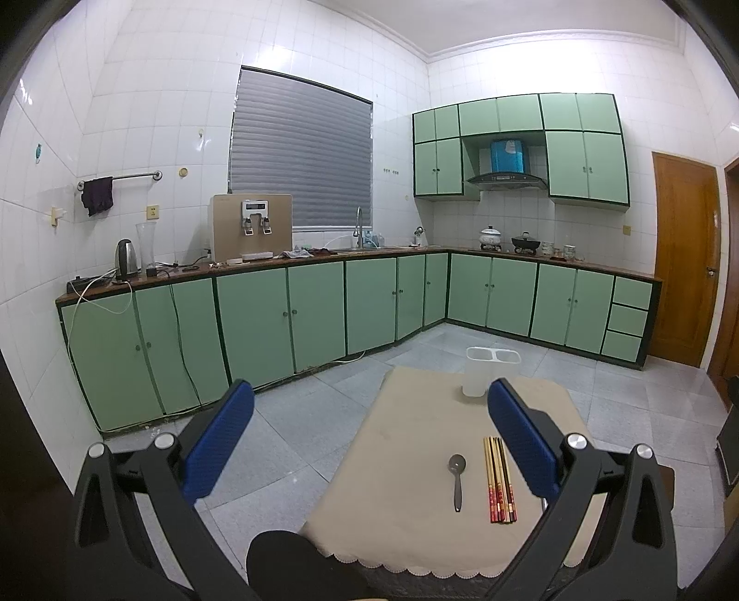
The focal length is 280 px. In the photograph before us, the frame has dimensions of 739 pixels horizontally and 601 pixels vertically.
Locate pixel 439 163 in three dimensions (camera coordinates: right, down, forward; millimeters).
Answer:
(747, -1523, 2784)

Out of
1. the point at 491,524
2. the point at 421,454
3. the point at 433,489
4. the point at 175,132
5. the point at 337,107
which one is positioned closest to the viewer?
the point at 491,524

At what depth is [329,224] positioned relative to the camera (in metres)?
2.396

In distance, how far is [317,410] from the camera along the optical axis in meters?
1.484

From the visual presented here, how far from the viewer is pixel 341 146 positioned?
7.560 ft

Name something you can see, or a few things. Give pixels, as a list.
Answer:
- water dispenser [252,227]

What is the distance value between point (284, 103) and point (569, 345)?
124.91 inches

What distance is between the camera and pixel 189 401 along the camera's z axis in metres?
1.260

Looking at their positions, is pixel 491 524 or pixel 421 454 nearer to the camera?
pixel 491 524

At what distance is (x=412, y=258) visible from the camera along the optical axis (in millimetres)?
2373

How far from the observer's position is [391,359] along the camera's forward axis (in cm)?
212.4

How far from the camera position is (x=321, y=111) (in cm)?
206.7

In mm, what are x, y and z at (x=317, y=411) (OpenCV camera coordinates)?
(-296, 593, 1465)

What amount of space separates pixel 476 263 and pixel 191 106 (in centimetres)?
280.6

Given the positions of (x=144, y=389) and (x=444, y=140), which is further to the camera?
(x=444, y=140)

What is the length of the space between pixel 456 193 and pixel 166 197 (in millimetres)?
2637

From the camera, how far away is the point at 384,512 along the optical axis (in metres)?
0.385

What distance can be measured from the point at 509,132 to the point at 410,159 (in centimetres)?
121.2
